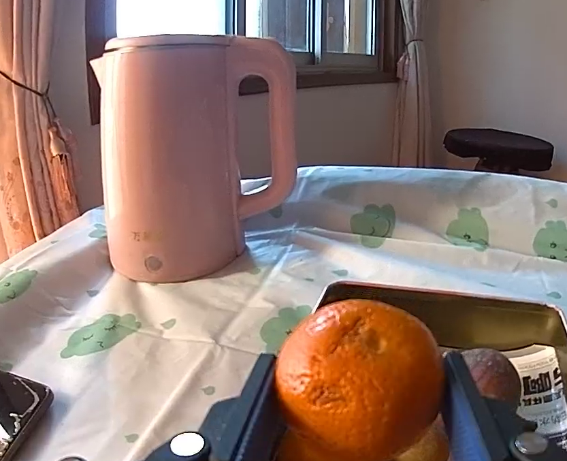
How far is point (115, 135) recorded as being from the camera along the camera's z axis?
330 millimetres

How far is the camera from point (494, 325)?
23.3 cm

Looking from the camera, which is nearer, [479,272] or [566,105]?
[479,272]

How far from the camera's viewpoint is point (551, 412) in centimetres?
17.5

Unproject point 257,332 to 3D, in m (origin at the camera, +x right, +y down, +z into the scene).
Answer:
(-0.019, 0.071, 0.286)

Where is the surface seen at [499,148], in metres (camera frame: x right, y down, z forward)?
(1.022, -0.413, 1.787)

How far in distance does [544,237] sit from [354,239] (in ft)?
0.639

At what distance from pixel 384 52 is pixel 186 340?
2254mm

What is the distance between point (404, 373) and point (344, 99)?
6.299 ft

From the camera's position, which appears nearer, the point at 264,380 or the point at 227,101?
the point at 264,380

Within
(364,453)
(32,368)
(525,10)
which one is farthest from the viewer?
(525,10)

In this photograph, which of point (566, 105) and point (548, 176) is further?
point (548, 176)

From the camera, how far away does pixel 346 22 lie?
199.8 cm

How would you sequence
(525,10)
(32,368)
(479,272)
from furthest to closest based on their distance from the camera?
(525,10), (479,272), (32,368)

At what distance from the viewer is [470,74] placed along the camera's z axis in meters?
2.245

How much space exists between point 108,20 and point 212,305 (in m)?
0.965

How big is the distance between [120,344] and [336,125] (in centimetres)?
172.9

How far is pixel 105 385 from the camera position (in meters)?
0.242

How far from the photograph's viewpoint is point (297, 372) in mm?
97

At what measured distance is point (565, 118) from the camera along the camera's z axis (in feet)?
6.443

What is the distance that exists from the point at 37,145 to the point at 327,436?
89.8cm

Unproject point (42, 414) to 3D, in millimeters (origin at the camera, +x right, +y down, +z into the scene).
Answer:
(-158, 109, 212)

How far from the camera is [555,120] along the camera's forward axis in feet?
6.570
